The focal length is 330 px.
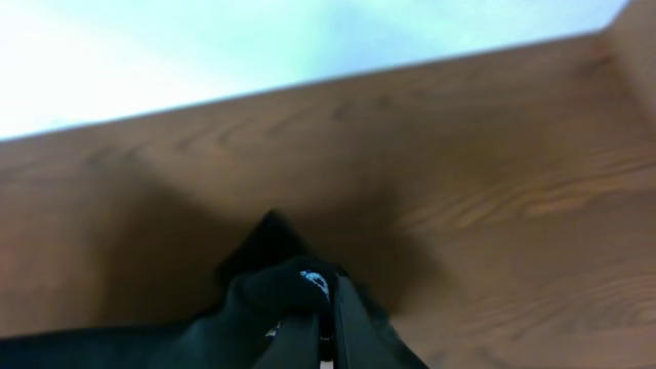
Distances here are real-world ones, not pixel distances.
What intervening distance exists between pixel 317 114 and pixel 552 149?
0.435 m

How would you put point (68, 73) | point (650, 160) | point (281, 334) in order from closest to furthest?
point (281, 334) → point (650, 160) → point (68, 73)

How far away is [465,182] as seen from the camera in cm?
57.9

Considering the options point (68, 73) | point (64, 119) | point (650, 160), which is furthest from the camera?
point (64, 119)

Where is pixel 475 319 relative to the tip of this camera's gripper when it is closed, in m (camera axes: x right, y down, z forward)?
(0.226, 0.171, 0.403)

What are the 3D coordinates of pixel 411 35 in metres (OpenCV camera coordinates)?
(0.160, -0.272, 0.611)

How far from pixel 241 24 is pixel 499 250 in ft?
1.834

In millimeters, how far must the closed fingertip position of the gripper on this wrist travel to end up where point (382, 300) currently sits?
465

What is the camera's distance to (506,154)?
0.590 metres

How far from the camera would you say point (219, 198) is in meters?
0.632

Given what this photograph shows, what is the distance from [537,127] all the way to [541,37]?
0.650ft

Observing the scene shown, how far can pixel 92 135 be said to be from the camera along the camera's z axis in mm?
732

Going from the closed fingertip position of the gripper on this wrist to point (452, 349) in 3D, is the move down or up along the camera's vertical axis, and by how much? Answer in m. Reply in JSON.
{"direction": "down", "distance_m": 0.210}

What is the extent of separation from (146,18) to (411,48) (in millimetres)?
466

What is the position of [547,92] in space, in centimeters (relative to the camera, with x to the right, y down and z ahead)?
(42.3, -17.1, 62.5)

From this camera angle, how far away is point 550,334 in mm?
477

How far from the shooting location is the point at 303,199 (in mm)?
609

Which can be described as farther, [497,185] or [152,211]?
[152,211]

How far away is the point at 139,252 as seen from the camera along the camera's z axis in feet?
2.006

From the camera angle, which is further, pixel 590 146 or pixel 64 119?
pixel 64 119

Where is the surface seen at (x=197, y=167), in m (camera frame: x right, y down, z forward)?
(-0.255, -0.030, 0.665)

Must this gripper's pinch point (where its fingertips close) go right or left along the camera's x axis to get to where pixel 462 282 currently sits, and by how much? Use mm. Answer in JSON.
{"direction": "right", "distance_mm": 216}

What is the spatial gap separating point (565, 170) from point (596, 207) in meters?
0.074

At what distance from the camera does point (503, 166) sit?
581 mm

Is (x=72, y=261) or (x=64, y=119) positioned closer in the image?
(x=72, y=261)

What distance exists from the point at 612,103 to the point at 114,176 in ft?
3.190

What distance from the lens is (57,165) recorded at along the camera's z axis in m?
0.714
